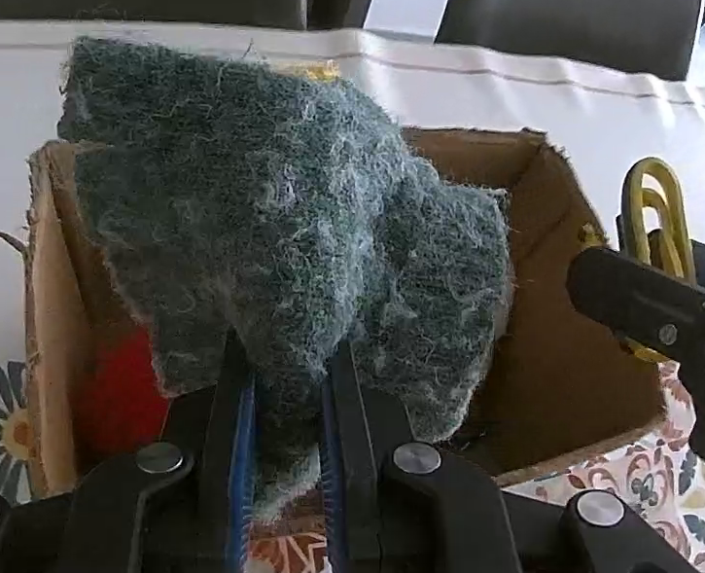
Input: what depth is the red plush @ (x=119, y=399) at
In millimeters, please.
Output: ~218 millimeters
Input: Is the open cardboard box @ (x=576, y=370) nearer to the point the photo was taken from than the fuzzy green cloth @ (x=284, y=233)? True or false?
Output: False
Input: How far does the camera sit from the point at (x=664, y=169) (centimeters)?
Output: ~15 centimeters
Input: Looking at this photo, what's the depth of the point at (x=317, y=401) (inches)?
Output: ~4 inches
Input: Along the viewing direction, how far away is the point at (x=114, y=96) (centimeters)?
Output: ~9 centimeters
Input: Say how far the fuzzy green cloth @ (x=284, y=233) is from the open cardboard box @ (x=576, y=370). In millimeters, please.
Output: ~220 millimeters
